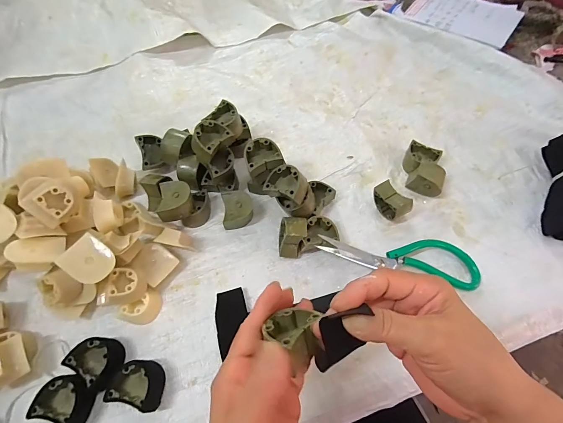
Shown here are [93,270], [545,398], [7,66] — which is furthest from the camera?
[7,66]

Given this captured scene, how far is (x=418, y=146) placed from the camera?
45.3 centimetres

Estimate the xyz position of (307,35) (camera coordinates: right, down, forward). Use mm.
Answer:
(48, -332, 592)

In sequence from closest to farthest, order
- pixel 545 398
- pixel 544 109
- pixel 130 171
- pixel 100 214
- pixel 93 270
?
pixel 545 398
pixel 93 270
pixel 100 214
pixel 130 171
pixel 544 109

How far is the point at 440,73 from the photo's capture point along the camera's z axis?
1.825 ft

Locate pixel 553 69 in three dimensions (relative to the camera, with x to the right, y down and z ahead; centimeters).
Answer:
(48.5, -25.3, 56.0)

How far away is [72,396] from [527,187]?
597mm

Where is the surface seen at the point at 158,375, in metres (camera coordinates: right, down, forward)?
(-0.131, 0.174, 0.333)

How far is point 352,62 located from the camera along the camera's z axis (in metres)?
0.563

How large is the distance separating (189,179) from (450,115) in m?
0.413

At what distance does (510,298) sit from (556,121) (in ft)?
1.028

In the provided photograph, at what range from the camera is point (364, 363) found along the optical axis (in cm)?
33.4

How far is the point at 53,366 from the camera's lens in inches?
13.39

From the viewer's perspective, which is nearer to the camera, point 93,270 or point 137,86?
point 93,270

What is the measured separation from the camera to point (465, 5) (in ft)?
1.989

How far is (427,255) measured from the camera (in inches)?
15.73

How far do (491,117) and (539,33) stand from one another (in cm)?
28.4

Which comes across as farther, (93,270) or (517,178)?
(517,178)

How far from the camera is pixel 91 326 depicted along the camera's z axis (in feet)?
1.195

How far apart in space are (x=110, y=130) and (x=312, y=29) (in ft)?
1.341

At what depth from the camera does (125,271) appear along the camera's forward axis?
0.352m

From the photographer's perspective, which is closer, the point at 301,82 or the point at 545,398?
the point at 545,398

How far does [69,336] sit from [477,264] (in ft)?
1.596
